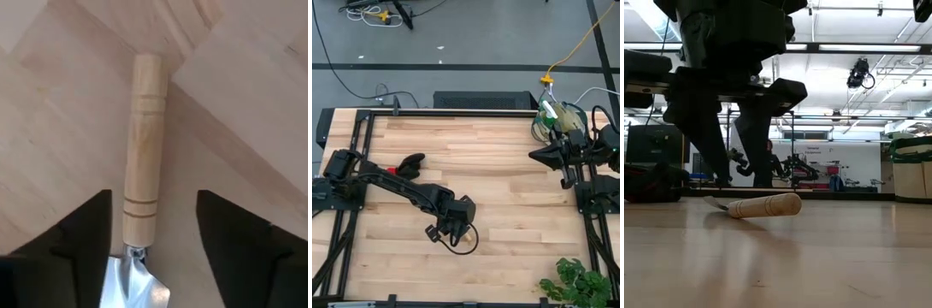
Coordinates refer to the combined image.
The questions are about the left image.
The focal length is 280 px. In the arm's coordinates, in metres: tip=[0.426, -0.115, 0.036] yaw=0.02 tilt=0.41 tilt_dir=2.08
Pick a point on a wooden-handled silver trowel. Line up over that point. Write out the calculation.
Wooden-handled silver trowel: at (143, 136)
Spot straight below the gripper: (165, 192)
Gap right in the picture ≈ -0.009 m
Gap up in the picture ≈ 0.029 m
Picture right, in the arm's axes = (cos(yaw), sin(yaw)) = (cos(0.02), sin(0.02)) = (1.000, 0.020)
Picture up, in the arm's axes = (-sin(yaw), cos(yaw)) = (-0.020, 1.000)
Move = gap right × picture right + gap up × picture up = -0.009 × (1.000, 0.020) + 0.029 × (-0.020, 1.000) = (-0.010, 0.029) m
Goal = tip + move = (0.426, -0.115) + (-0.010, 0.029) = (0.416, -0.086) m
Distance to move = √((-0.010)² + 0.029²) = 0.031 m
Lined up before the move (within 0.02 m)? 0.031 ≥ 0.02, so no
